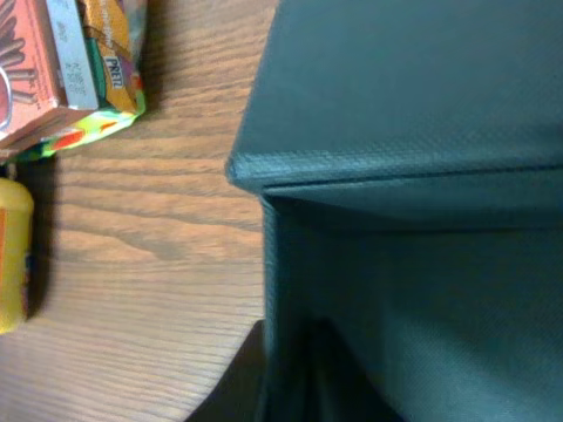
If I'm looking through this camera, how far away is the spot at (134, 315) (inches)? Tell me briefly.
In this image, the depth of the spot at (134, 315) is roughly 8 in.
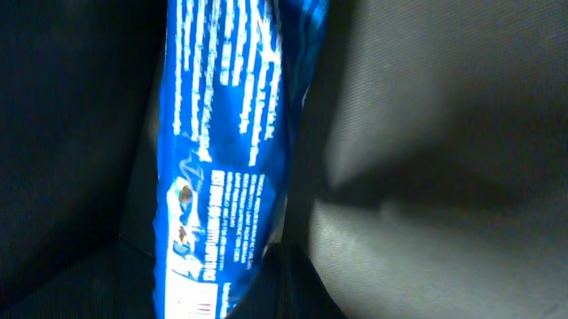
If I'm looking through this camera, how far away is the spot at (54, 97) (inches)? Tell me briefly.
In this image, the depth of the spot at (54, 97) is roughly 3 in.
